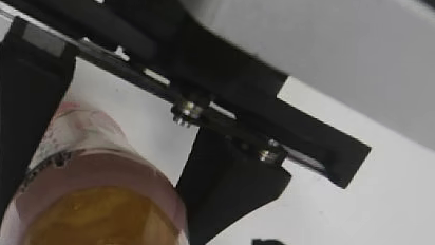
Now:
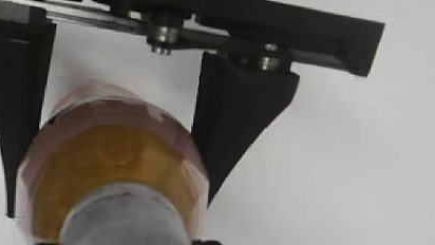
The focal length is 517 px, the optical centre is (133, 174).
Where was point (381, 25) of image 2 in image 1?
[368, 149]
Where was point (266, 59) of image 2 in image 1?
[266, 152]
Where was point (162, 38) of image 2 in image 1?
[186, 112]
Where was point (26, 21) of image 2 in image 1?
[58, 55]
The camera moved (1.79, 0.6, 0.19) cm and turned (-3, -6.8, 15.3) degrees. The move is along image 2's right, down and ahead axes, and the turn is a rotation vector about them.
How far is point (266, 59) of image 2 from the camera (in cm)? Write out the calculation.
Match in image 1: (266, 152)
Lens distortion: small
Without the rotation = (266, 152) rotated by (3, 6.8, -15.3) degrees = (319, 79)
Parallax in x = 319 - 266 = 53 px
Pixels from centre = 319 - 133 = 186 px
Depth = (focal length * move right - pixels from centre * move ahead) / parallax = (517 * 1.79 - 186 * 0.19) / 53 = (925.43 - 35.34) / 53 = 890.09 / 53 = 16.8 cm
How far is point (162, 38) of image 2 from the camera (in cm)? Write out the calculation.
Match in image 1: (186, 112)
Lens distortion: small
Without the rotation = (186, 112) rotated by (3, 6.8, -15.3) degrees = (226, 63)
Parallax in x = 226 - 162 = 64 px
Pixels from centre = 226 - 133 = 93 px
Depth = (focal length * move right - pixels from centre * move ahead) / parallax = (517 * 1.79 - 93 * 0.19) / 64 = (925.43 - 17.67) / 64 = 907.76 / 64 = 14.2 cm
